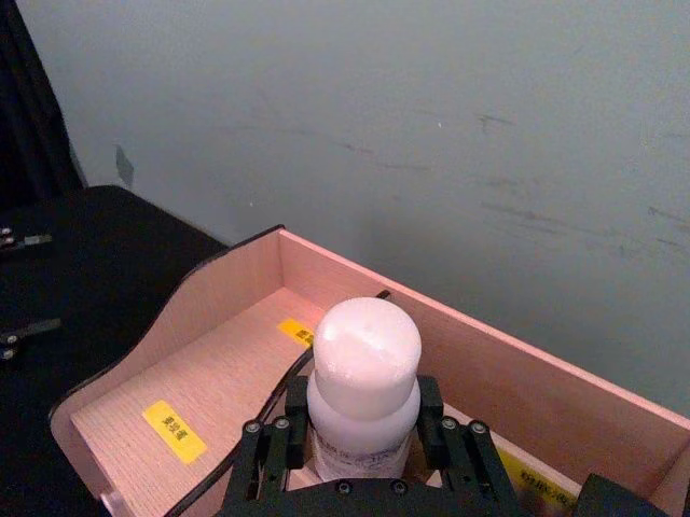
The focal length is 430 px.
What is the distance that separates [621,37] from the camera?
0.21 metres

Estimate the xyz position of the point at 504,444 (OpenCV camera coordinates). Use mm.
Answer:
(71, 82, 186)

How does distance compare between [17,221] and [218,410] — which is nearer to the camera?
[218,410]

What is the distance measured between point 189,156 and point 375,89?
1.054 ft

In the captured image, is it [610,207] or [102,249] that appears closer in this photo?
[610,207]

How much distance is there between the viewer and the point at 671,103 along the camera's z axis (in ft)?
0.70

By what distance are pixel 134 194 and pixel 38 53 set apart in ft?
1.01

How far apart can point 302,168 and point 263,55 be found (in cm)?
10.8

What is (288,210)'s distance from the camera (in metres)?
0.46

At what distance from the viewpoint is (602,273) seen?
0.896 feet

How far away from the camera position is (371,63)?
317 millimetres

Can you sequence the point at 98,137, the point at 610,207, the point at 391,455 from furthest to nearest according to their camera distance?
the point at 98,137 > the point at 610,207 > the point at 391,455

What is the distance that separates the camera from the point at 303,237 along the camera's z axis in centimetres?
46.7

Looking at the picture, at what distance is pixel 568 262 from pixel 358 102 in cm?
19.7

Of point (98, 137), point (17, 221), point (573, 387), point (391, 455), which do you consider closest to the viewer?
point (391, 455)

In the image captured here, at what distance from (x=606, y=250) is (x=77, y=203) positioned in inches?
29.52

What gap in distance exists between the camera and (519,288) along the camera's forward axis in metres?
0.32

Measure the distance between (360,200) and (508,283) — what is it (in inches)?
5.75

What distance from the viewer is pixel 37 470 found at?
0.31 metres

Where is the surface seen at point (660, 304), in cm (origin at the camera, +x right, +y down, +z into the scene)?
(19.5, 2.8, 25.8)

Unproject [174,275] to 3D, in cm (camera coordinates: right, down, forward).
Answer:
(-20.7, 2.0, 52.3)

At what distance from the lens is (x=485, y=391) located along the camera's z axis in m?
0.25

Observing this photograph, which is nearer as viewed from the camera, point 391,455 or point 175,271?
point 391,455
